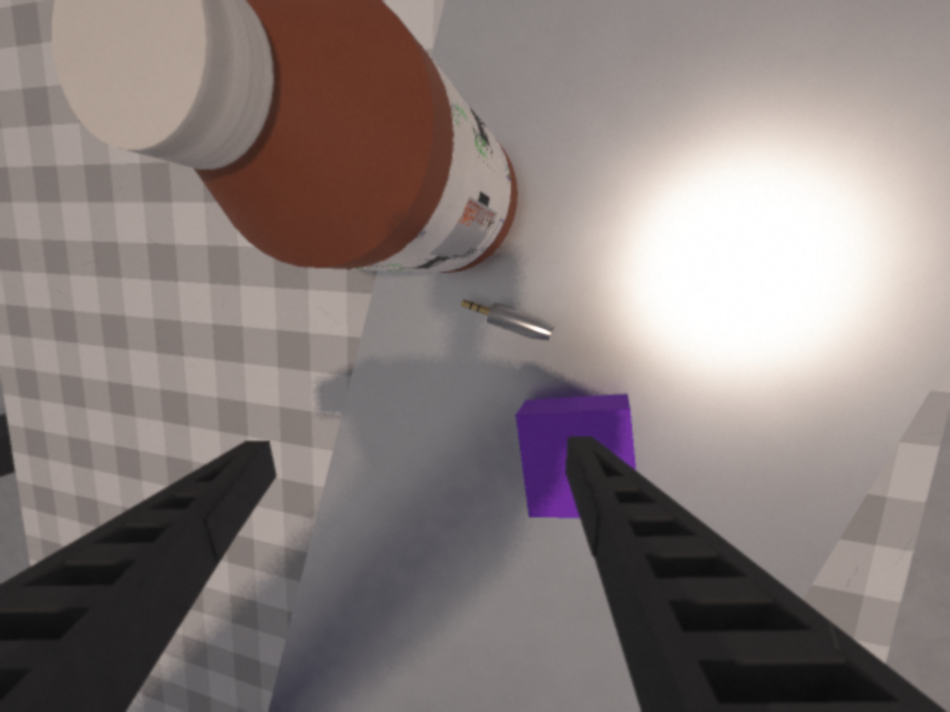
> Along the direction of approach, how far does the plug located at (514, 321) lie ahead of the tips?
~10cm
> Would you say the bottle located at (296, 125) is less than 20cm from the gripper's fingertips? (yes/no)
Yes
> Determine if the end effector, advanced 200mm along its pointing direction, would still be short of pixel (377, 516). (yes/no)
No
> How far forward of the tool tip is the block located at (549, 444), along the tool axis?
~7cm
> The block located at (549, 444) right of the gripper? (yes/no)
Yes
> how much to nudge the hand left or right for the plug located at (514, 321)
Right by 3cm
